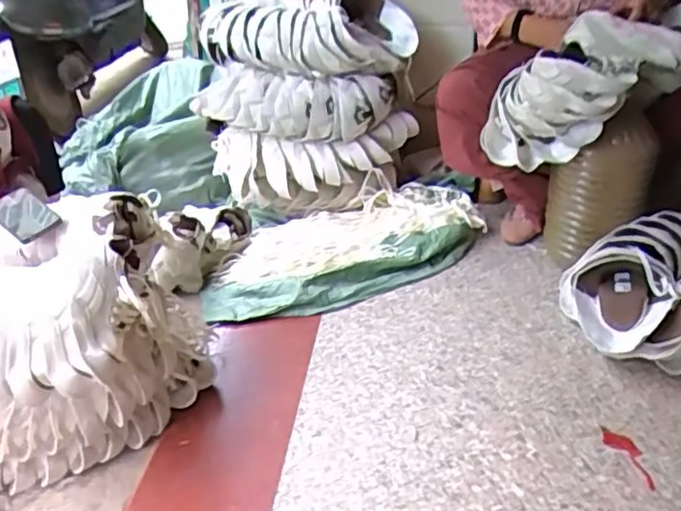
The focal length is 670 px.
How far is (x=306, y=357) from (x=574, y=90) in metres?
0.68

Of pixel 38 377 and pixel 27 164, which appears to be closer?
pixel 38 377

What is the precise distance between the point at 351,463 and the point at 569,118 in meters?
0.72

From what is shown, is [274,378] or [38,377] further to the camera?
[274,378]

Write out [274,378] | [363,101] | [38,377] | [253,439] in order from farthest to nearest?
1. [363,101]
2. [274,378]
3. [253,439]
4. [38,377]

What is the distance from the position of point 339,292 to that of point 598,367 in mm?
517

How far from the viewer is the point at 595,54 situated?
1216mm

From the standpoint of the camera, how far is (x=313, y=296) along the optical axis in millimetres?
1366

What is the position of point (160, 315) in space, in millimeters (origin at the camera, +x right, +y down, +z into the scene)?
(-296, 98, 1095)

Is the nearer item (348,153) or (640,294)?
(640,294)

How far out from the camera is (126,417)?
3.634ft

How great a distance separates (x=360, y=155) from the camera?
1480 mm

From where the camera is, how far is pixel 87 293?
0.99 metres

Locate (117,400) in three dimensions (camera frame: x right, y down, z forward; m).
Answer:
(-0.352, 0.230, 1.055)

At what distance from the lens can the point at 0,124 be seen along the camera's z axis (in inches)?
61.14

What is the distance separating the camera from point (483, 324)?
128.6 cm

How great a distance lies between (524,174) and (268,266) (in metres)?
0.60

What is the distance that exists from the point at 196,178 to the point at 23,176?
0.42 m

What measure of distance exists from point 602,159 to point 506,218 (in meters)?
0.31

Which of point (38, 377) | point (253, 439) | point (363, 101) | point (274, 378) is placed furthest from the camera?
point (363, 101)

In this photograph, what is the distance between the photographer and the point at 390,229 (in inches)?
59.74

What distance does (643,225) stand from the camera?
1.28 metres

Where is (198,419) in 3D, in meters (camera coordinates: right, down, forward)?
(-0.246, 0.285, 1.153)
